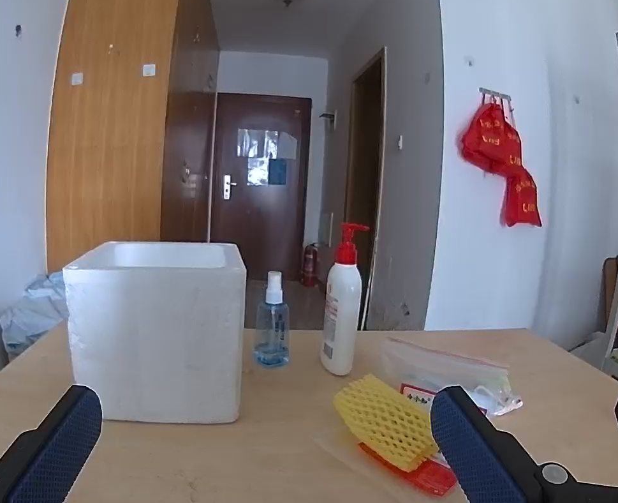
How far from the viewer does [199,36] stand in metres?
2.285

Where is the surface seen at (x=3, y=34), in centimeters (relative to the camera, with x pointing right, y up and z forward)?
(-110.4, 85.3, 96.9)

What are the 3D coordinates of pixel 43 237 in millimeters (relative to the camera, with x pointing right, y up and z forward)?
(-1238, 85, 1545)

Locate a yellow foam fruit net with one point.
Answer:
(386, 423)

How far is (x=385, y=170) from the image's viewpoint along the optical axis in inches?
96.87

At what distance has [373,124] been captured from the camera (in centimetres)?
303.1

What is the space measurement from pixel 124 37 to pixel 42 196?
2.778 ft

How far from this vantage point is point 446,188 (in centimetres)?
175.5

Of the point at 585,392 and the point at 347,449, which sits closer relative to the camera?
the point at 347,449

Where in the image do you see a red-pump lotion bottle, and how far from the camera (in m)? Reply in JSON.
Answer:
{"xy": [341, 302], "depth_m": 0.497}

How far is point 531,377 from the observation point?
1.705 feet

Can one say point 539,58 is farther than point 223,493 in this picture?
Yes

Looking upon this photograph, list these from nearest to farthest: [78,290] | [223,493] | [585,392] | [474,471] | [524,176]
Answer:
[474,471], [223,493], [78,290], [585,392], [524,176]

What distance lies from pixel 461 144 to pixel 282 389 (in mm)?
1634

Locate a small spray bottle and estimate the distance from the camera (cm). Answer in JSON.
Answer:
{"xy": [272, 321], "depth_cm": 51.5}

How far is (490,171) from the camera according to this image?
68.40 inches

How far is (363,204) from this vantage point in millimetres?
3169

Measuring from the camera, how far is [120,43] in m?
1.501

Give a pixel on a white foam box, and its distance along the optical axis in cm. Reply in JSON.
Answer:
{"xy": [156, 331], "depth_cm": 33.1}

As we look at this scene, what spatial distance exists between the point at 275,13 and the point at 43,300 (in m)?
2.875

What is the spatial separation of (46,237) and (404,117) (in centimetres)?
201.9
